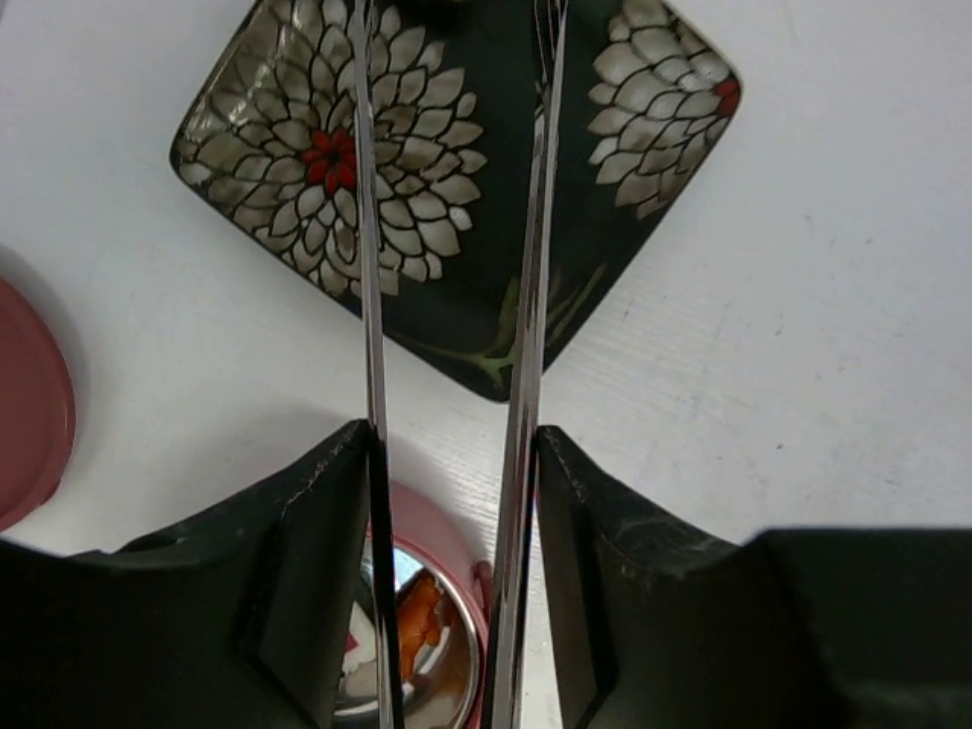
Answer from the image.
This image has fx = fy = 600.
The patterned plate at [265, 140] is at a depth of twenty-six centimetres.
Distance from the fingertips to the red disc lid at [35, 380]: twenty-three centimetres.
The lateral correction needed for the patterned plate at [265, 140] is to the left.
